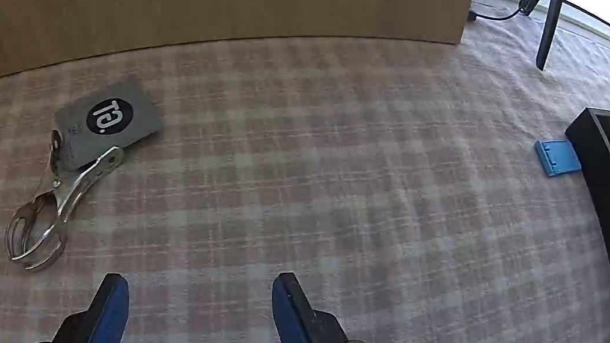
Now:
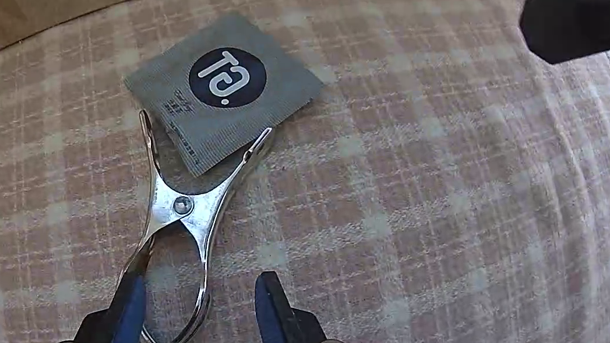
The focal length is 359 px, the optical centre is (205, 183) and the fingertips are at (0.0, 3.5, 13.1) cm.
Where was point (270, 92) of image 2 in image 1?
[130, 128]
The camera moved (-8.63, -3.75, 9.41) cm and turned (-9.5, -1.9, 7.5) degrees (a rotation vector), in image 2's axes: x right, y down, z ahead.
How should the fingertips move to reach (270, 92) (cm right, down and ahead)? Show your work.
Match in image 1: (130, 128)
Lens distortion: small
Without the rotation = (130, 128) rotated by (9.5, 1.9, -7.5) degrees = (129, 76)
Parallax in x = 129 - 270 = -141 px
Pixels from centre = 129 - 205 = -76 px
Depth = (focal length * move right - pixels from centre * move ahead) / parallax = (359 * (-8.63) - (-76) * 9.41) / (-141) = (-3098.17 - (-715.16)) / (-141) = -2383.01 / (-141) = 16.9 cm
Right of the camera = (x - centre x) * depth / focal length = (270 - 205) * 16.9 / 359 = 3.1 cm
Down from the camera = (y - centre y) * depth / focal length = (92 - 183) * 16.9 / 359 = -4.3 cm
From the fingertips = (right, down, depth) - fingertips = (3.1, -4.3, 16.9) - (0.0, 3.5, 13.1) = (3.1, -7.8, 3.8) cm
Would closing now pinch that exact spot? no
